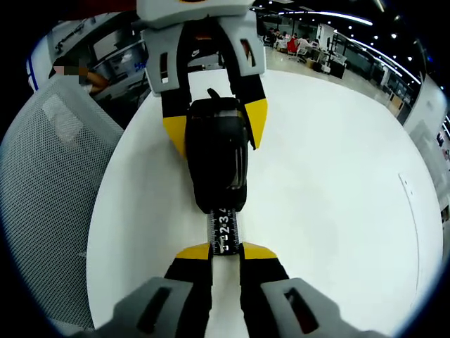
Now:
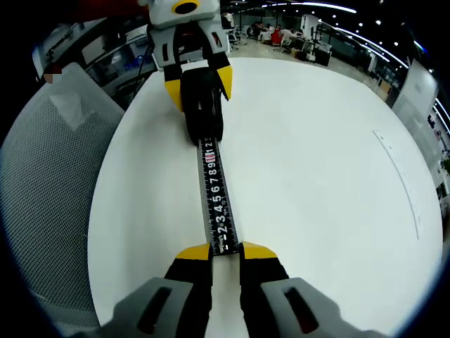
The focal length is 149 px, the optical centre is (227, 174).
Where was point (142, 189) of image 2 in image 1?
[142, 258]
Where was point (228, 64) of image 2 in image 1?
[262, 96]
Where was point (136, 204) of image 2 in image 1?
[136, 274]
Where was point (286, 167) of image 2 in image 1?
[315, 246]
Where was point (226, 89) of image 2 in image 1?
[255, 134]
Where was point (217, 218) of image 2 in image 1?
moved
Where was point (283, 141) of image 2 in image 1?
[316, 207]
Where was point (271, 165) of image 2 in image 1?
[300, 245]
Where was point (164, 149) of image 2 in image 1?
[166, 207]
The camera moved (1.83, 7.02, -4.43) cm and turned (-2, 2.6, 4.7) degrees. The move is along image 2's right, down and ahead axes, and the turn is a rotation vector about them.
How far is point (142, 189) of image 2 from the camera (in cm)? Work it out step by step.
Same point in image 1: (142, 258)
Lens distortion: too large to triangulate
Depth by eye ≈ 15.8 cm
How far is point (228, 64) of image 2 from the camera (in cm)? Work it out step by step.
Same point in image 1: (262, 96)
Lens distortion: too large to triangulate
Depth by eye ≈ 15.6 cm
